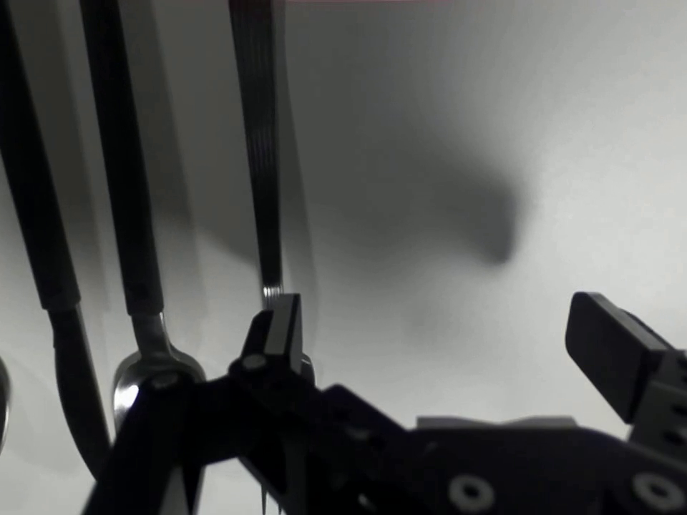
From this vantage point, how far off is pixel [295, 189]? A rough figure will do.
roughly 18 cm
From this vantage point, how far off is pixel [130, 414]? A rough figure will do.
roughly 10 cm
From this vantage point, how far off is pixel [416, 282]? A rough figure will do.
roughly 19 cm
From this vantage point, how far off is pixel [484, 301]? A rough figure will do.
roughly 19 cm
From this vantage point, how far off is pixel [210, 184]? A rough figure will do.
roughly 17 cm
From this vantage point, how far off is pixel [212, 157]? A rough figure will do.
roughly 17 cm
